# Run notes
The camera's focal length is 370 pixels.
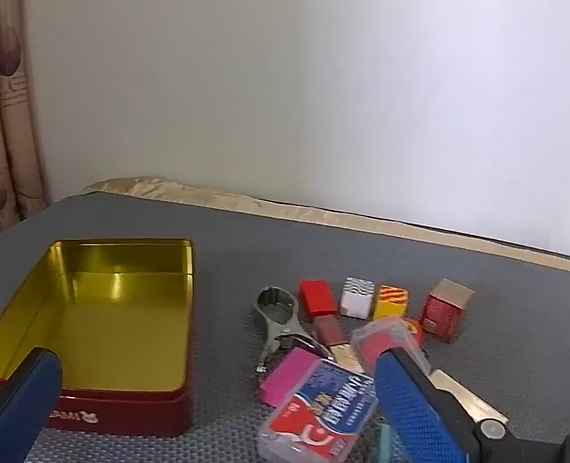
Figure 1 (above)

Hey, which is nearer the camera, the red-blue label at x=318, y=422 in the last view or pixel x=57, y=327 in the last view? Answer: The red-blue label at x=318, y=422 in the last view.
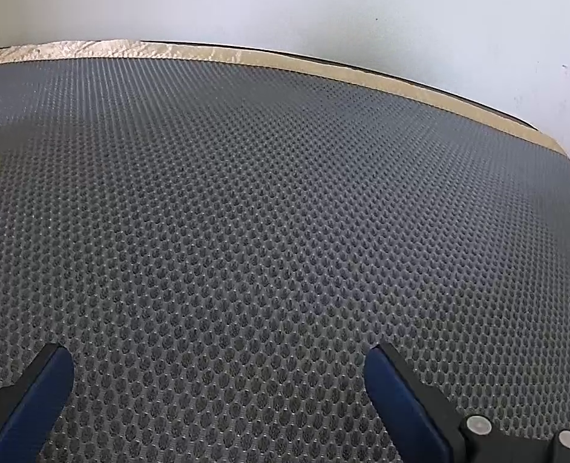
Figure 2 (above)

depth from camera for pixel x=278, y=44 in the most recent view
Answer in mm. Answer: Roughly 451 mm.
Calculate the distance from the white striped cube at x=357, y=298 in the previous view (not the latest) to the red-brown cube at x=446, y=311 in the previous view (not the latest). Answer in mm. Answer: Roughly 94 mm.
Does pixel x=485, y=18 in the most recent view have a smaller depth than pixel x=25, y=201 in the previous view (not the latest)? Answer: Yes.
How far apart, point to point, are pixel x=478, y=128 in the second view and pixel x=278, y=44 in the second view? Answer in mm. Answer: Roughly 271 mm.
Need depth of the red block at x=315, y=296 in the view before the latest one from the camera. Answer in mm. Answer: Roughly 385 mm.
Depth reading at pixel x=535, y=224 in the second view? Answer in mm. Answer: Roughly 251 mm.
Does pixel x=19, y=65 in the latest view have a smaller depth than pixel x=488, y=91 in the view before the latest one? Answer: Yes.
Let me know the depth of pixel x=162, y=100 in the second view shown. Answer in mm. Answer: Roughly 278 mm.
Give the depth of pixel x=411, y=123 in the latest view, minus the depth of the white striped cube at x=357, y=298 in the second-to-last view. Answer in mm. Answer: -60 mm.
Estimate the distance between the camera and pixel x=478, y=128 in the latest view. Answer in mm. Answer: Roughly 352 mm.
